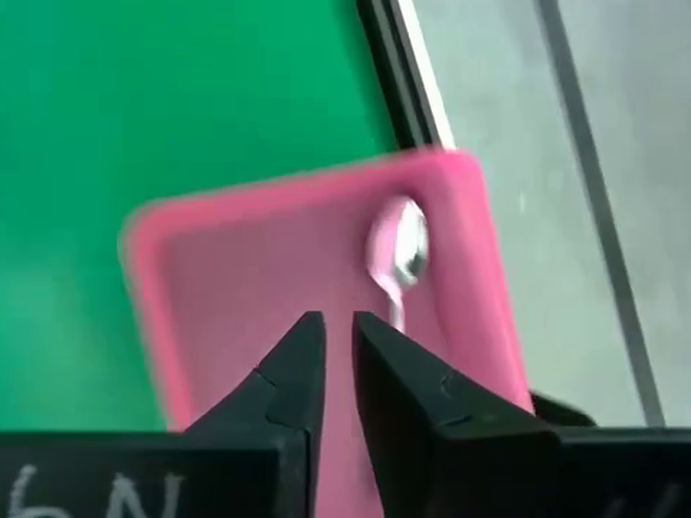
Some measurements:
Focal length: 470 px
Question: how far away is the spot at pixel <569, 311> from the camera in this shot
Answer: roughly 1.447 meters

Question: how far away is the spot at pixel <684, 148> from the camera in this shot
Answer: roughly 1.652 meters

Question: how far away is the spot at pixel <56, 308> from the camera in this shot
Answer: roughly 0.244 meters

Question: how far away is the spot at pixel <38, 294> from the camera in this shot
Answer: roughly 0.241 meters

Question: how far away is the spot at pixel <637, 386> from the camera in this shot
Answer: roughly 1.540 meters

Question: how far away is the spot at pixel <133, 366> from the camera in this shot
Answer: roughly 0.257 meters

